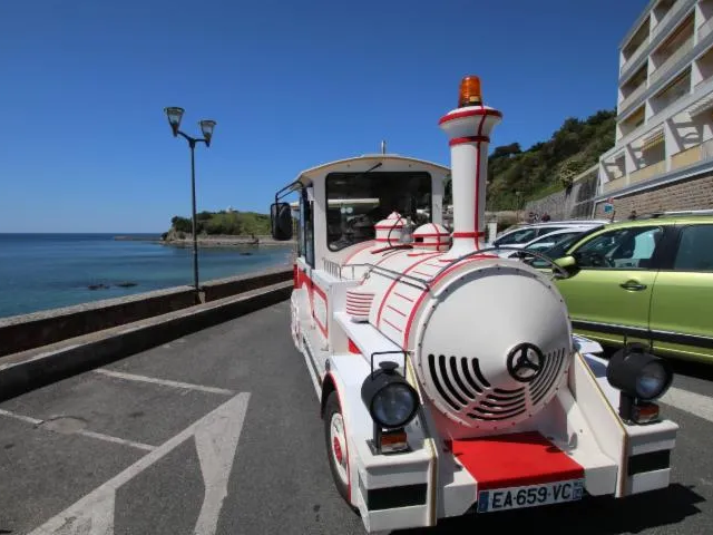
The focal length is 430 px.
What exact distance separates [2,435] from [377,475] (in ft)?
12.0

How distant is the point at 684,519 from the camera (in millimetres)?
2729

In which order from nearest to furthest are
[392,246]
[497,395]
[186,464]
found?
[497,395] → [186,464] → [392,246]

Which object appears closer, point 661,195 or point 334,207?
point 334,207

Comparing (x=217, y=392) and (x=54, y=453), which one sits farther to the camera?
(x=217, y=392)

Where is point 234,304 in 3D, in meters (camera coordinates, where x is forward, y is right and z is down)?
(8.93, -2.59, 0.79)

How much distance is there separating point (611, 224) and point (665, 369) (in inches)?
142

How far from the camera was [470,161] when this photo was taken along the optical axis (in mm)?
2862

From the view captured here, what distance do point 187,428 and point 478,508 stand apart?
2761 millimetres

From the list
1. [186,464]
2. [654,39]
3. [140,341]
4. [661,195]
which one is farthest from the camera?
[654,39]

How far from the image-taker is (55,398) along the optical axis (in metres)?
4.51

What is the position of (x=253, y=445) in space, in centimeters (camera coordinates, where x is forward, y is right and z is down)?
(364, -89, 153)

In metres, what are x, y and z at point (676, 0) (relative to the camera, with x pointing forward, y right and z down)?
(27.59, 19.53, -16.35)

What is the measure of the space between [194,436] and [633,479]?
3.27 m

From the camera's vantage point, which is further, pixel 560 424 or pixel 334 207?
pixel 334 207

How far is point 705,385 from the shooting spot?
4906mm

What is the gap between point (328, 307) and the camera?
4.08 meters

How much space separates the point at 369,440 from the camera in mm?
2265

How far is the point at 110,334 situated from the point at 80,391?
53.2 inches

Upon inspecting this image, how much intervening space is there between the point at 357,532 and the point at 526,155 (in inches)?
2917

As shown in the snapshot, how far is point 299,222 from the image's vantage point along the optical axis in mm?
6378

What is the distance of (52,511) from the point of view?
2.68m

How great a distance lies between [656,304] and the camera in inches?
193
